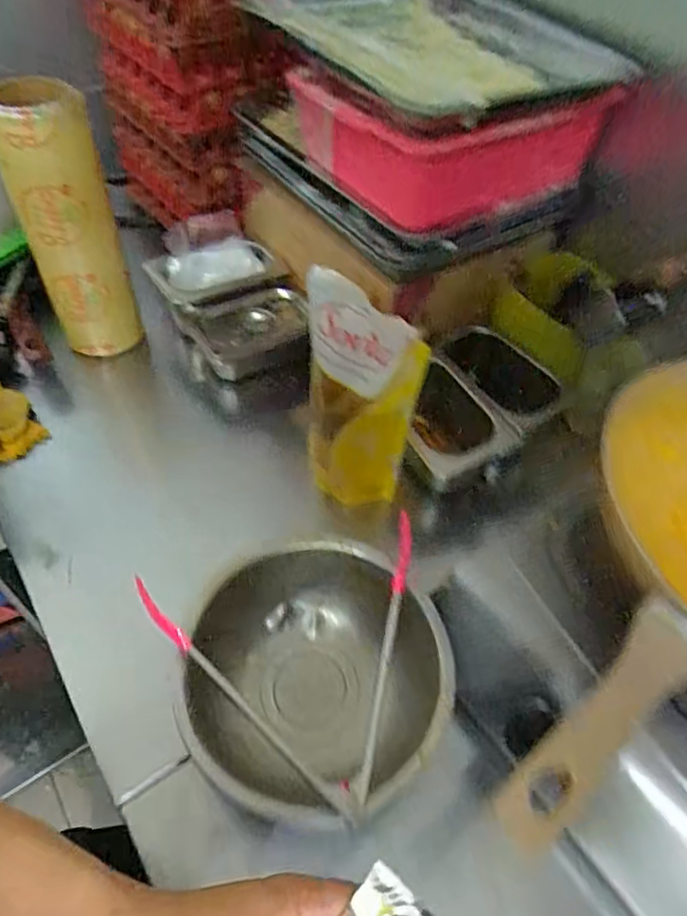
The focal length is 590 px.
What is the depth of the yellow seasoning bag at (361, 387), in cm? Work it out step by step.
Endpoints: (342, 275), (345, 508)
Physical size ≈ 23.7 cm
Size in pixels = √((345 − 342)² + (508 − 275)²) = 233 px
Depth = focal length × physical size / size in pixels = 590 × 23.7 / 233 = 60.0 cm
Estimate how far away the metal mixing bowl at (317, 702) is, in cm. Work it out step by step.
Endpoints: (321, 540), (319, 830)
Physical size ≈ 25.5 cm
Size in pixels = √((321 − 319)² + (830 − 540)²) = 290 px
Depth = focal length × physical size / size in pixels = 590 × 25.5 / 290 = 51.9 cm
